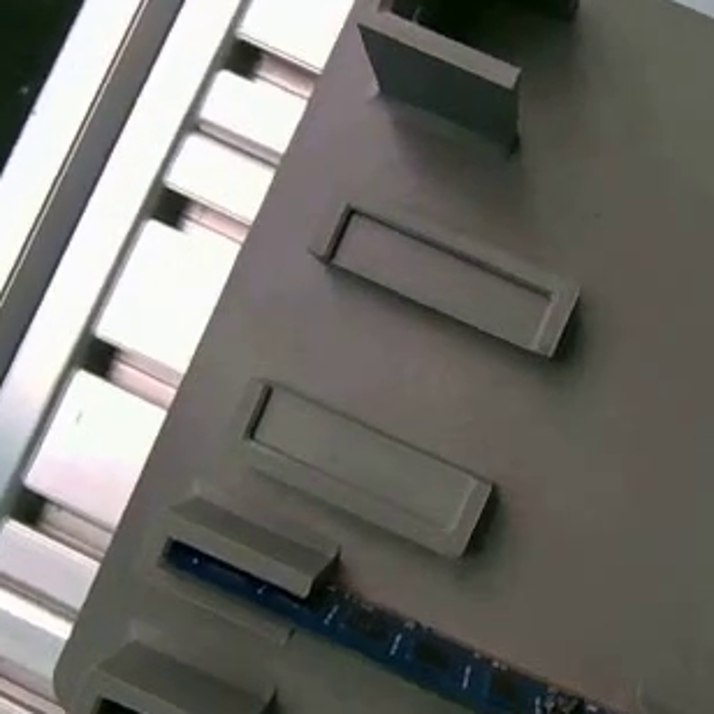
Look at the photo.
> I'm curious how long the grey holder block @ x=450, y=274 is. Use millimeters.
~55mm
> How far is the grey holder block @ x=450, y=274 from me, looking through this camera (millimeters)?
~201mm
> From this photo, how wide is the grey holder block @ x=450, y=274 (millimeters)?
~17mm
